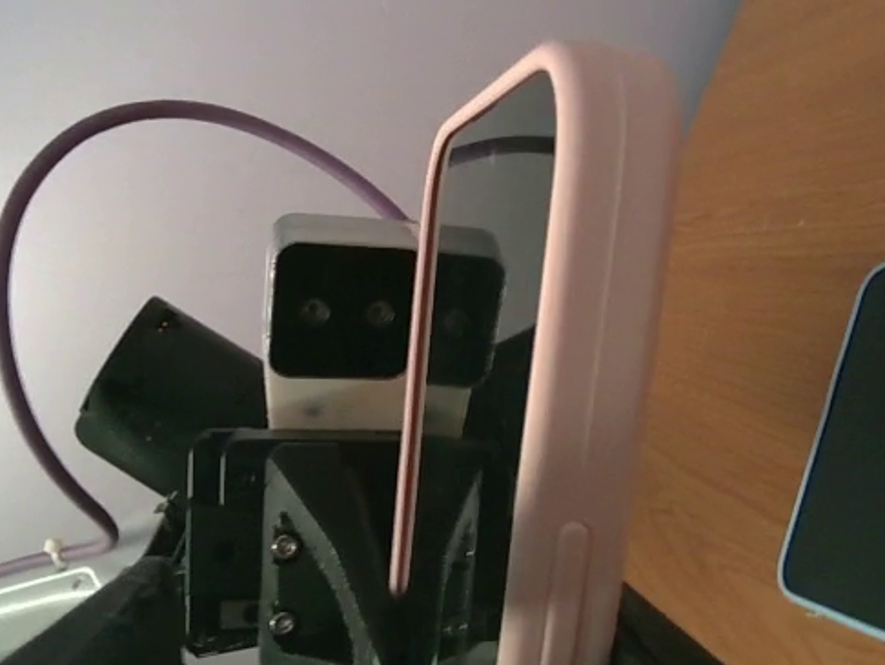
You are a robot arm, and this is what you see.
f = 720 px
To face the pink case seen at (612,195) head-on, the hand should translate 2 cm right and 5 cm up.
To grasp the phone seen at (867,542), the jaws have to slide right.
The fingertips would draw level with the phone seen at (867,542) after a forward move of 13 cm.
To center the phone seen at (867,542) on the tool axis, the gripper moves 18 cm right and 11 cm down.
